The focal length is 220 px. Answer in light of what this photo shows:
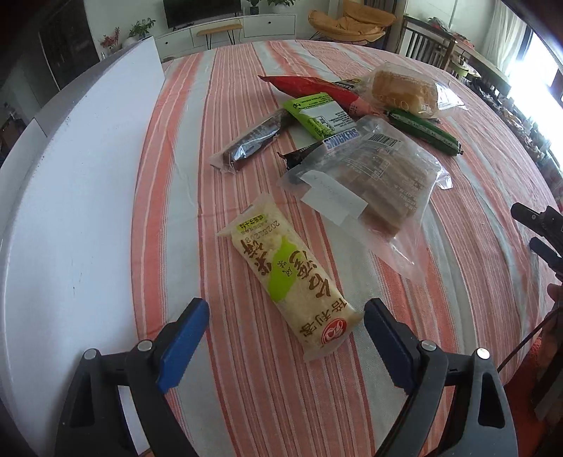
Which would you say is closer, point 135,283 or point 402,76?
point 135,283

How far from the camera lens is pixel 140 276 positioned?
0.127 metres

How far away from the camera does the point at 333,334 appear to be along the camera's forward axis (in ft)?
0.345

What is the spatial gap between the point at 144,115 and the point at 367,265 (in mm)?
271

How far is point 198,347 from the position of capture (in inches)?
4.35

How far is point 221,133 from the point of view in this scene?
0.187m

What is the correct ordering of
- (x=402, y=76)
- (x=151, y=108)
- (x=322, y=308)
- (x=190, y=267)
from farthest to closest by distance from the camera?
(x=151, y=108) → (x=402, y=76) → (x=190, y=267) → (x=322, y=308)

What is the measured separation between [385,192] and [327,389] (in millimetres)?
129

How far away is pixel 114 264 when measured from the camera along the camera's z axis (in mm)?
106

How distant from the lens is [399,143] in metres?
0.146

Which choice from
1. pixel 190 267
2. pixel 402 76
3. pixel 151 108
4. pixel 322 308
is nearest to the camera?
pixel 322 308

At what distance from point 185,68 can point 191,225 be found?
380mm

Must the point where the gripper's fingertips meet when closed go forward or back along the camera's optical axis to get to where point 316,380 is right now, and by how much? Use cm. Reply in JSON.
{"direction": "back", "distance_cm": 2.5}

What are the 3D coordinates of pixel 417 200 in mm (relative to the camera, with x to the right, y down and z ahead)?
(92, -29, 128)

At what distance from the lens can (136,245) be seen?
13.6 centimetres

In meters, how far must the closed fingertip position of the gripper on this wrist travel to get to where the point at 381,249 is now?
0.074

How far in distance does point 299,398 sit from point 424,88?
0.961 feet

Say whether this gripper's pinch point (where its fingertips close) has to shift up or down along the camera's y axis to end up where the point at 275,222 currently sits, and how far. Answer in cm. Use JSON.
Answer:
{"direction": "up", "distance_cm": 4.6}

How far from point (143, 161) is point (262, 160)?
4.85 inches

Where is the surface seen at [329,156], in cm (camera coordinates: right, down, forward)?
(3.2, -6.1, 14.3)

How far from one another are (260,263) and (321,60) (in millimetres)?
396

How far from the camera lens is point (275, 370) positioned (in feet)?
0.353

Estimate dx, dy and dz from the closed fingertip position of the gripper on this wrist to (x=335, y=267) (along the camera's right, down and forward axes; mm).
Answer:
(32, -18, 3)

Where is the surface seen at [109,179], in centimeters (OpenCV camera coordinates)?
(-12.3, -4.4, 11.1)

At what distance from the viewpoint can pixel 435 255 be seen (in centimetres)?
13.8

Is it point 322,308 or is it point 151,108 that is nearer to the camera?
point 322,308

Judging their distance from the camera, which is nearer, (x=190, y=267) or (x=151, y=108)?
(x=190, y=267)
